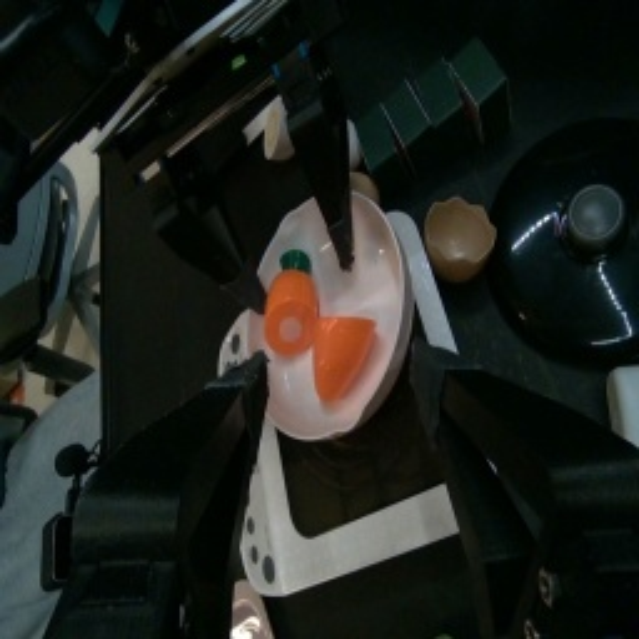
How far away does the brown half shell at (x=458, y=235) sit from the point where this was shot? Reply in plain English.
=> The camera sees the brown half shell at (x=458, y=235) at a depth of 21 cm.
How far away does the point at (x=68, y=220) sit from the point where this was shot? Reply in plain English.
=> The camera sees the point at (x=68, y=220) at a depth of 109 cm.
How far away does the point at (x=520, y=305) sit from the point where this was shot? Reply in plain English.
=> The camera sees the point at (x=520, y=305) at a depth of 20 cm.
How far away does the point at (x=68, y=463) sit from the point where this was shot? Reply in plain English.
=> The camera sees the point at (x=68, y=463) at a depth of 34 cm.
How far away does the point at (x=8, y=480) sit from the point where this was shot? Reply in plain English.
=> The camera sees the point at (x=8, y=480) at a depth of 58 cm.
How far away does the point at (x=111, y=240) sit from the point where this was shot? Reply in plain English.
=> The camera sees the point at (x=111, y=240) at a depth of 42 cm.
